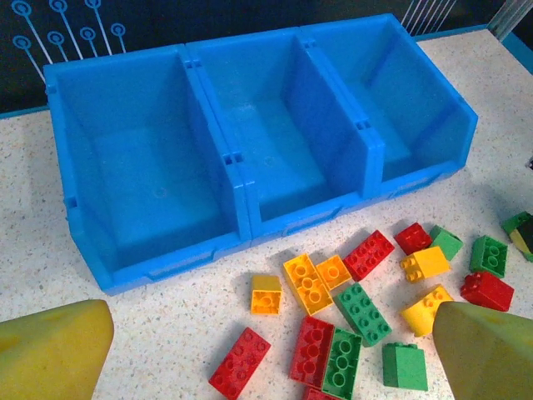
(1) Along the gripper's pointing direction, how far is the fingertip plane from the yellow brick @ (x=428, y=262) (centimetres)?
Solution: 24.3
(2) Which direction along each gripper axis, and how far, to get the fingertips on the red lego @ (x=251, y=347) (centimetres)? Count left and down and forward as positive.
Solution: (2.0, 21.1, 15.6)
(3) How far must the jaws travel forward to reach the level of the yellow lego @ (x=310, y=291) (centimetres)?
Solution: 21.0
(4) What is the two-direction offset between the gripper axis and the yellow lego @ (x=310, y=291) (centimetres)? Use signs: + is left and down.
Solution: (-4.4, 18.3)
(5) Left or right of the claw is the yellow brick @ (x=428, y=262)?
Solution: right
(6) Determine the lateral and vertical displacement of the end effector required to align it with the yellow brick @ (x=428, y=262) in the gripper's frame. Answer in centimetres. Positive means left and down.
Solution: (-18.7, 16.8)
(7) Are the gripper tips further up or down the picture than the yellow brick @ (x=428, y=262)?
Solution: down
